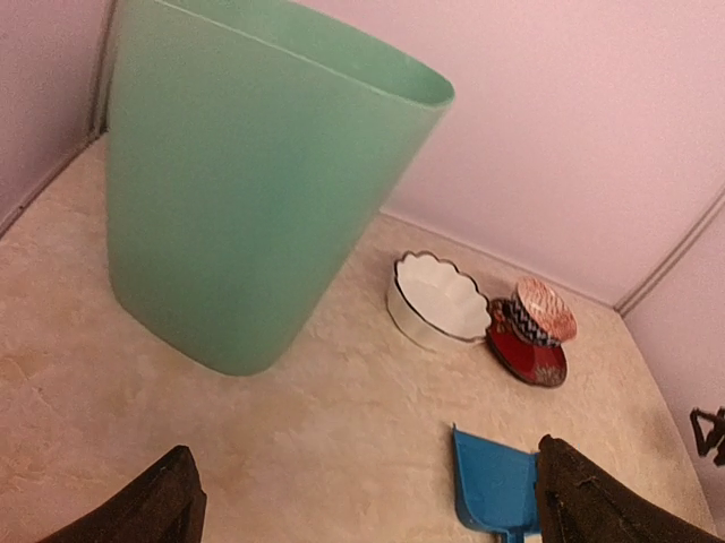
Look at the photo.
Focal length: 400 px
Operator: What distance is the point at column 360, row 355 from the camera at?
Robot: 404 mm
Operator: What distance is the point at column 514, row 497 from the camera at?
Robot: 345 mm
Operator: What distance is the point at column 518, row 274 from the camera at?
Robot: 708 mm
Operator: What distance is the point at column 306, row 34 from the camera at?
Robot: 320 mm
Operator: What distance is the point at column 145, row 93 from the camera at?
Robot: 170 mm
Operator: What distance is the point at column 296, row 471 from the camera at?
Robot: 284 mm
